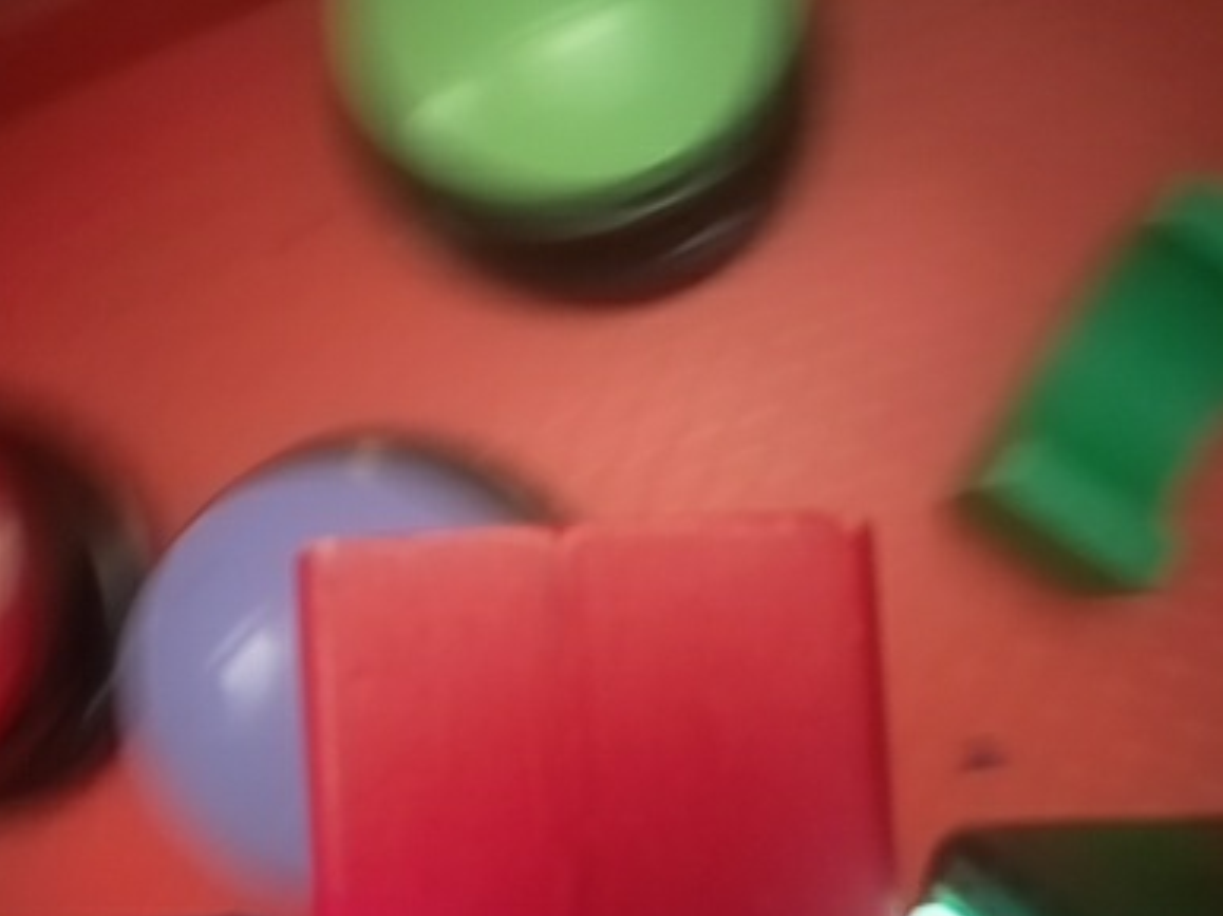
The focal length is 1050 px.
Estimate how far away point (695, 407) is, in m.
0.193
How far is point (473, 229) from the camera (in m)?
0.179
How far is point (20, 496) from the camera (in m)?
0.183
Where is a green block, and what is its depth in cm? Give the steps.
Pixel: (1196, 315)
Edges: (1065, 328), (1222, 423)
Size in pixels = √((1222 - 1065)² + (423 - 328)²) = 184 px
True size ≈ 3.0 cm
Distance from the camera = focal length · true size / size in pixels = 1050 · 3.0 / 184 = 17.1 cm
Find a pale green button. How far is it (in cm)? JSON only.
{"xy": [562, 17], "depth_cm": 16.3}
